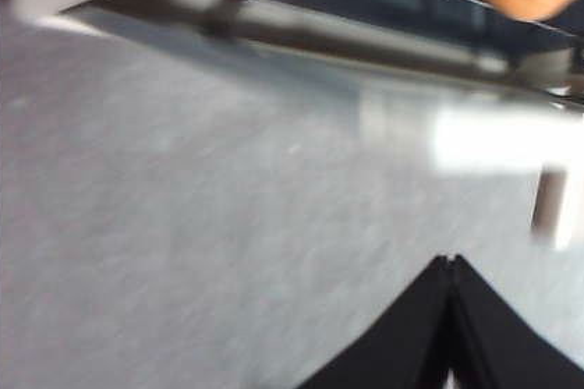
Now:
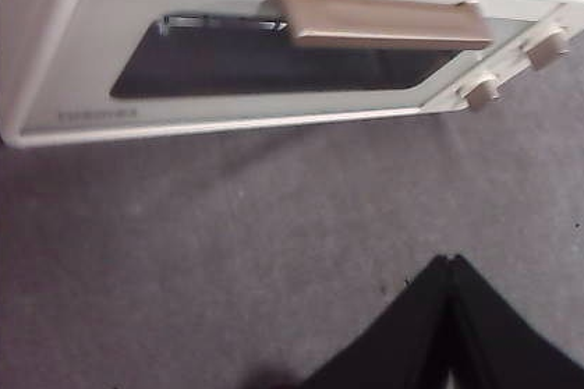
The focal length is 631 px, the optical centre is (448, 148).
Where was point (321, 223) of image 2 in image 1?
[367, 207]
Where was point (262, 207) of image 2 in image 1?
[311, 172]
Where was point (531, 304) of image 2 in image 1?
hidden
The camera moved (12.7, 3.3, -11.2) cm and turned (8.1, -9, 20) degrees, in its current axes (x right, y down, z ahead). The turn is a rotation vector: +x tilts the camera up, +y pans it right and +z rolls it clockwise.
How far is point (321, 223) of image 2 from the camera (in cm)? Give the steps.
Match in image 1: (367, 207)
Lens distortion: small
Corrected for the turn = (367, 207) rotated by (-8.1, 9, -20) degrees = (505, 304)
Shift in x = 505 - 321 = 184 px
Pixels from centre = 505 - 448 = 57 px
Depth = (focal length × move right - pixels from centre × move ahead) / shift = (631 × 12.7 - 57 × (-11.2)) / 184 = (8013.7 - (-638.4)) / 184 = 8652.1 / 184 = 47.0 cm
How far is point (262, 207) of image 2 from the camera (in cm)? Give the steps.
Match in image 1: (311, 172)
Lens distortion: small
Corrected for the turn = (311, 172) rotated by (-8.1, 9, -20) degrees = (441, 288)
Shift in x = 441 - 262 = 179 px
Pixels from centre = 441 - 448 = -7 px
Depth = (focal length × move right - pixels from centre × move ahead) / shift = (631 × 12.7 - (-7) × (-11.2)) / 179 = (8013.7 - 78.4) / 179 = 7935.3 / 179 = 44.3 cm
